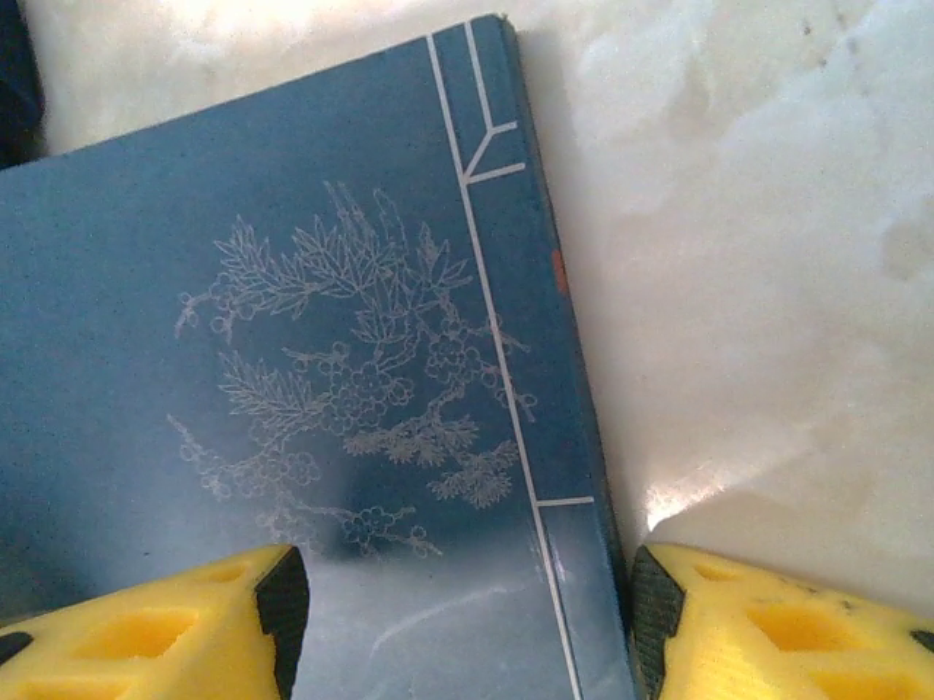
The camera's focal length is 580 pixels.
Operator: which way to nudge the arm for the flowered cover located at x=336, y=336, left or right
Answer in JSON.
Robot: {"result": "left"}
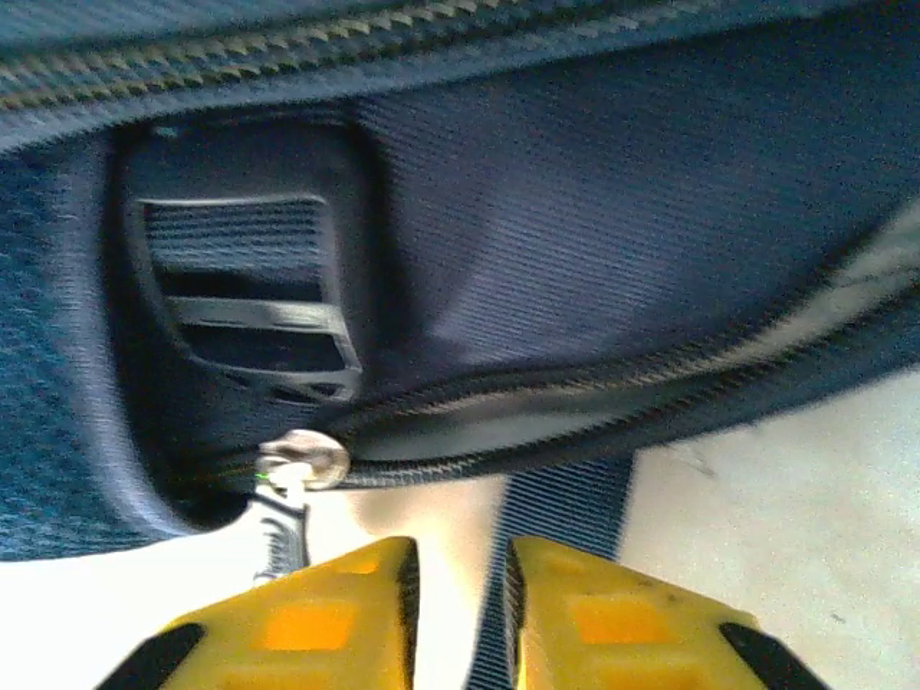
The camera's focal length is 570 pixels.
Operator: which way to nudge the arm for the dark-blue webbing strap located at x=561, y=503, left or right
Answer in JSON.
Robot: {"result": "right"}
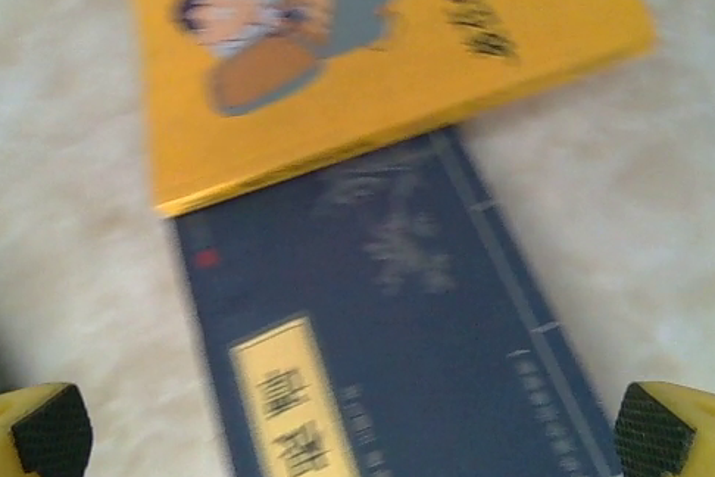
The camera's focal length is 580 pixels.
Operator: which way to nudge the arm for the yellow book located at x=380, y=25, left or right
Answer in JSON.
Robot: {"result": "right"}
